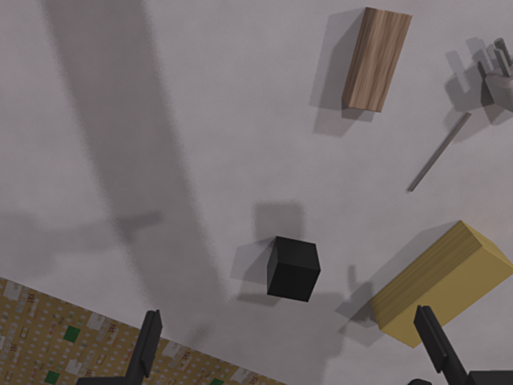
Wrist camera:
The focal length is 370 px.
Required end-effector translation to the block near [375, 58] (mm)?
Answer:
Right: 55 millimeters, up: 76 millimeters, forward: 115 millimeters.
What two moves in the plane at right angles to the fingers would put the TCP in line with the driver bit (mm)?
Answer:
Right: 114 millimeters, up: 13 millimeters.
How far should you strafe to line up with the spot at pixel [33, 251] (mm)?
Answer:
Left: 197 millimeters.
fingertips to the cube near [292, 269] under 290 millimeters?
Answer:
Yes.
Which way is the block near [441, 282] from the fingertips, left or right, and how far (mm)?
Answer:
Right: 123 millimeters.
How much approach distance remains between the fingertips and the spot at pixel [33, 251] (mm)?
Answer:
About 144 millimeters.
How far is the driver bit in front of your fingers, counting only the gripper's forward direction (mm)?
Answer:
About 134 millimeters.
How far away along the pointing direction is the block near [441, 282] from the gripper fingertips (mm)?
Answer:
About 103 millimeters.
